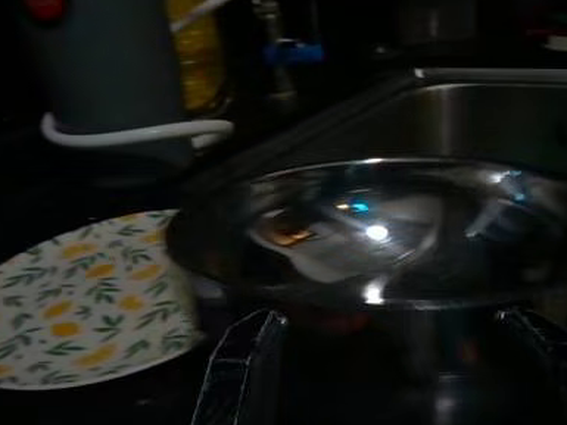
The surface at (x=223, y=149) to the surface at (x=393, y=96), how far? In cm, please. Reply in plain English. Taking depth into account, the surface at (x=223, y=149) and the surface at (x=393, y=96) are 32.5 cm apart.
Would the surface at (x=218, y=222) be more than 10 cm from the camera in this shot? Yes.
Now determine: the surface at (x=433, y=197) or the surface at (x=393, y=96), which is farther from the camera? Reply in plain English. Between the surface at (x=433, y=197) and the surface at (x=393, y=96), the more distant from the lens is the surface at (x=393, y=96).
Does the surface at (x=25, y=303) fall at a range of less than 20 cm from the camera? No.
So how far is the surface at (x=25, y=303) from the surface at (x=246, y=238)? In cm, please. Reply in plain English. The straight-line distance between the surface at (x=25, y=303) and the surface at (x=246, y=238) is 18.3 cm.
